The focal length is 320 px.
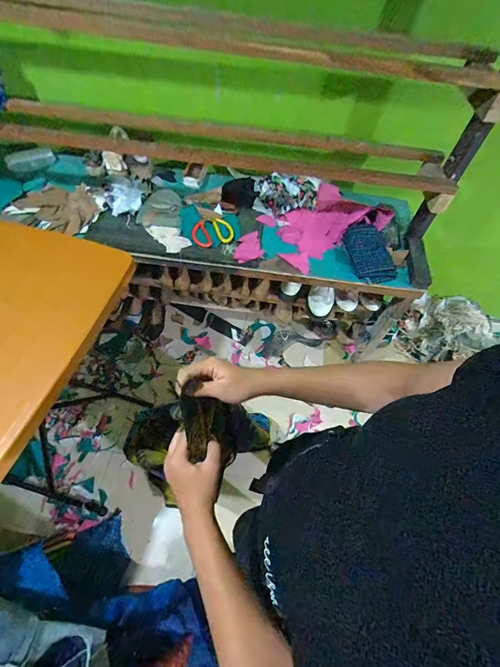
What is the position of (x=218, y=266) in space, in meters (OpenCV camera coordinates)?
(-0.095, -0.207, 0.977)

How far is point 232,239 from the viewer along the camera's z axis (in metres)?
1.005

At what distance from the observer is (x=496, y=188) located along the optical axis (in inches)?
49.61

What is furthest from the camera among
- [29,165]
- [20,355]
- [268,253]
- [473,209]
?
[473,209]

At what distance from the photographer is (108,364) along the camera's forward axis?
1.431m

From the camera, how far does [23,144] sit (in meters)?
1.112

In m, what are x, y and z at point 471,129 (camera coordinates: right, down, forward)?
(0.535, -0.492, 0.767)

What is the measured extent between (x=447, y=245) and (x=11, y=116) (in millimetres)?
1786

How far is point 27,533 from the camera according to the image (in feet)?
3.502

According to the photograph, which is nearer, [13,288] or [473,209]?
[13,288]

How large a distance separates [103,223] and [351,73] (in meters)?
0.832

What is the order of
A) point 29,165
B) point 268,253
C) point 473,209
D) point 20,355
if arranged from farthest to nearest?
point 473,209 → point 29,165 → point 268,253 → point 20,355

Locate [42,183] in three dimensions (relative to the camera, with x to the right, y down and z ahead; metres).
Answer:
(-0.722, -0.521, 1.104)

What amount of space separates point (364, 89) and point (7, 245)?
1.031m

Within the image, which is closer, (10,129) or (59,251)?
(59,251)

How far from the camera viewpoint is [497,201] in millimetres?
1320

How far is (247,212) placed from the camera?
42.56 inches

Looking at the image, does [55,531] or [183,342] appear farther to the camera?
[183,342]

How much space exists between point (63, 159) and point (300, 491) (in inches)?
53.85

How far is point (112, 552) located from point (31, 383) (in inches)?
28.19

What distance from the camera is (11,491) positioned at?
1.123 metres

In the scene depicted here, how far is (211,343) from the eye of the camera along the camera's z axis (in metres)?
1.530

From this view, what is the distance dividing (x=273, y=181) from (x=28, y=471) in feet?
4.548
